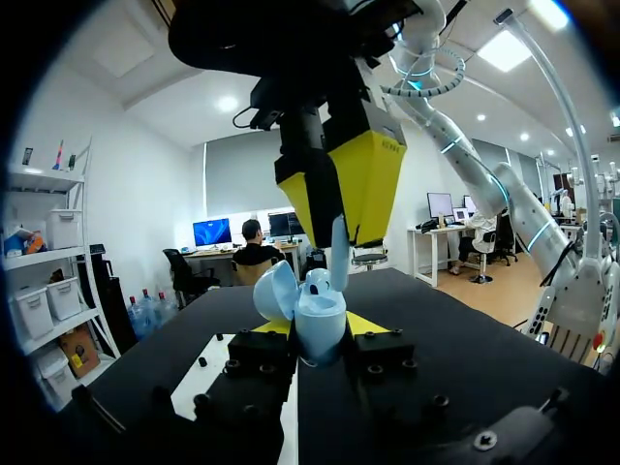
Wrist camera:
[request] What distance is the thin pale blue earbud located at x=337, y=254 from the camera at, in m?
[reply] 0.08
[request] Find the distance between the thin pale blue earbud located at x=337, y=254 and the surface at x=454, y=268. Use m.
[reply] 3.02
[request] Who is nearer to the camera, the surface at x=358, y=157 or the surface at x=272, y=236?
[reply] surface at x=358, y=157
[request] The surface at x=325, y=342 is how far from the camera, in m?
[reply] 0.08
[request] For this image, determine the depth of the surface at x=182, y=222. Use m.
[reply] 2.52
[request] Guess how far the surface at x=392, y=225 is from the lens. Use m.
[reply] 2.63
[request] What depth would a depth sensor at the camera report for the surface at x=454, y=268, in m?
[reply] 2.39
